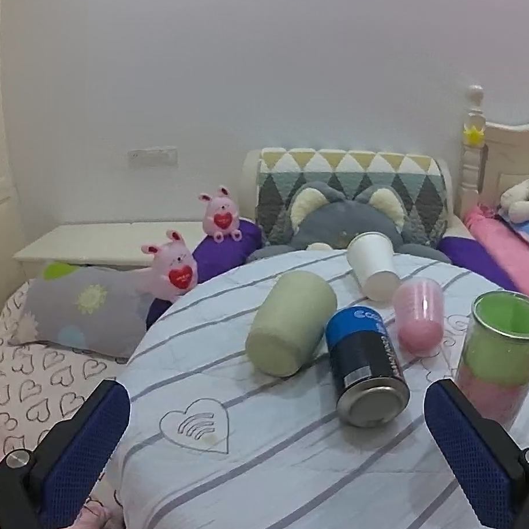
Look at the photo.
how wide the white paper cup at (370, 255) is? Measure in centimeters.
roughly 5.7 centimeters
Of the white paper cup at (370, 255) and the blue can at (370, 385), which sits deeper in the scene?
I think the white paper cup.
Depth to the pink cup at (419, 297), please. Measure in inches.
I'd say 14.9 inches.
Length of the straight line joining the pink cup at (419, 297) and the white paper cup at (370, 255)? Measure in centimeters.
12.0 centimeters or so.
